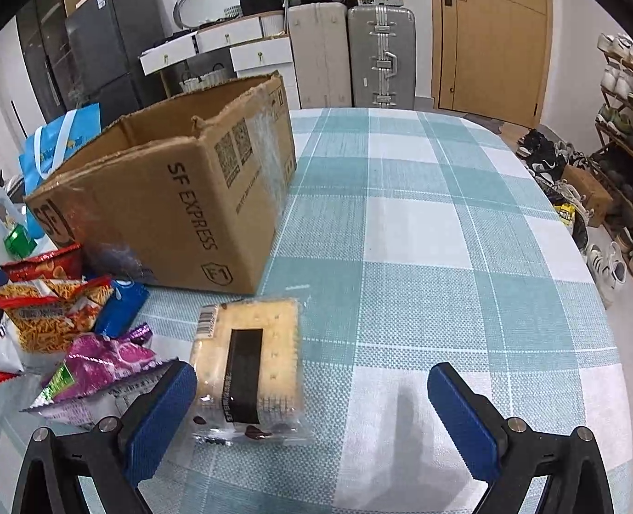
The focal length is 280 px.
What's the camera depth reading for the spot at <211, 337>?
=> I'd estimate 15 cm.
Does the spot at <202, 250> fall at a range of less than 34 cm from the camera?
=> Yes
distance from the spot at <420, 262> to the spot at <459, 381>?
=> Somewhere around 13 cm.
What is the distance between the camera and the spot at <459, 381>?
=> Roughly 9 cm from the viewpoint.
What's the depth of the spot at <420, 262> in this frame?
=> The depth is 20 cm.
